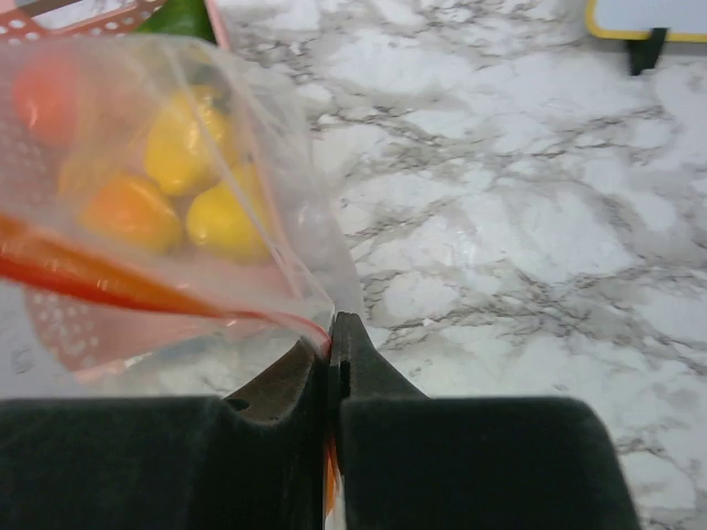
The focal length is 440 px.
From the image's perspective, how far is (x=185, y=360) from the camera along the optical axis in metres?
0.407

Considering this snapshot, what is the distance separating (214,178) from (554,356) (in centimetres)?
33.8

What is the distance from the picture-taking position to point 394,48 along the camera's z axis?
15.78 inches

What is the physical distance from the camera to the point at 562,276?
398mm

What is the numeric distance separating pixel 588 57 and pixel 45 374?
0.590 metres

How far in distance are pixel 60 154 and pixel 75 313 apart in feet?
0.451

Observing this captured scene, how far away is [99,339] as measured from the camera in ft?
1.231

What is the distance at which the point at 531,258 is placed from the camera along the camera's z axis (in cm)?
39.8

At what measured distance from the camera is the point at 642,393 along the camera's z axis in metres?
0.396

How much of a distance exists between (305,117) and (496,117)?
176 mm

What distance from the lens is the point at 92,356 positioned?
1.217 ft

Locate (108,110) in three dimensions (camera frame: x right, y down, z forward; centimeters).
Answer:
(-21.1, -13.4, 36.8)

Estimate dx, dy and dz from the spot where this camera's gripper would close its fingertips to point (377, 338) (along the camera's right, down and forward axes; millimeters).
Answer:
(27, 48, 253)

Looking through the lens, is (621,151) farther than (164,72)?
Yes

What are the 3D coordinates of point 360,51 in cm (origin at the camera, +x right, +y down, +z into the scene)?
(0.5, -20.0, 40.2)

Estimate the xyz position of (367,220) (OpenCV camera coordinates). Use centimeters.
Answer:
(1.1, -4.3, 40.2)

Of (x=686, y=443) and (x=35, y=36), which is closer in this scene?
(x=35, y=36)

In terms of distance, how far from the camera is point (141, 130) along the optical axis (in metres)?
0.364

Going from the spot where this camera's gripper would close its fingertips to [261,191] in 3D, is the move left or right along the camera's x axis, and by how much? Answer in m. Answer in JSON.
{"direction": "left", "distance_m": 0.073}

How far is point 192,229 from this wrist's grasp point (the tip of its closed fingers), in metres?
0.245

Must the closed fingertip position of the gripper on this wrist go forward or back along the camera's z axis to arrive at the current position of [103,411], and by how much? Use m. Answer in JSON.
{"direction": "back", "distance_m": 0.115}

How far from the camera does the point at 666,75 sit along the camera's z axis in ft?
1.294

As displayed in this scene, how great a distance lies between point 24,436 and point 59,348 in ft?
1.338

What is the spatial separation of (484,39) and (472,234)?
0.181 m
